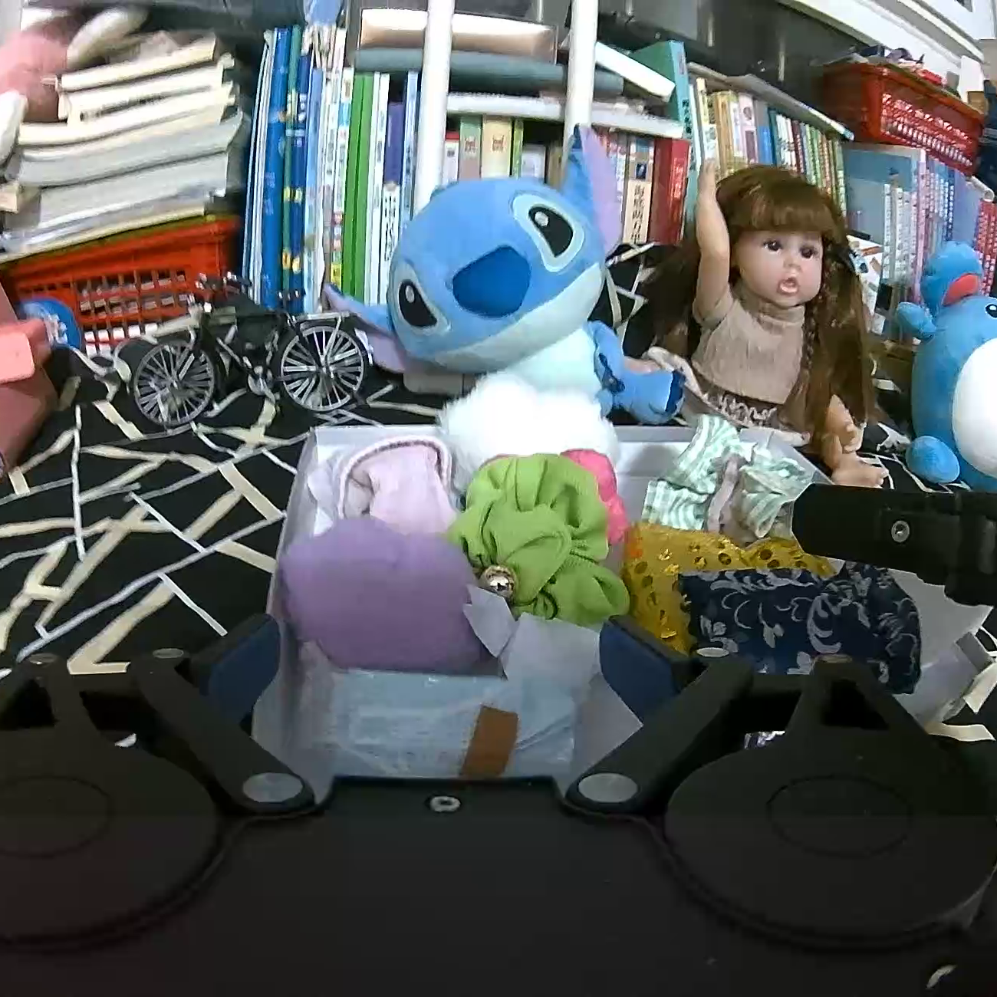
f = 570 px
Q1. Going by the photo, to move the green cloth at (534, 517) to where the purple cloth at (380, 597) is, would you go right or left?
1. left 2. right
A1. 1.

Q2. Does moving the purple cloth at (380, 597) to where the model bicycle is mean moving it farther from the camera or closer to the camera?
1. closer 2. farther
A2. 2.

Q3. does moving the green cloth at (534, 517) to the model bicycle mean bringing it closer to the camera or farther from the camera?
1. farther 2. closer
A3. 1.

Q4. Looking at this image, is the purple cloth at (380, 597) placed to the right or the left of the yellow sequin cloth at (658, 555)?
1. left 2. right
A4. 1.

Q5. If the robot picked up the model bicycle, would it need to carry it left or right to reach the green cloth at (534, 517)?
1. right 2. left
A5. 1.

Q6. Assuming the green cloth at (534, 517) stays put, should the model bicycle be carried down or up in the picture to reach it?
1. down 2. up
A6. 1.

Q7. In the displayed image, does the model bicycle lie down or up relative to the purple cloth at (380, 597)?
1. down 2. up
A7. 2.

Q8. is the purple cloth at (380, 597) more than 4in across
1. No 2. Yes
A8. 1.

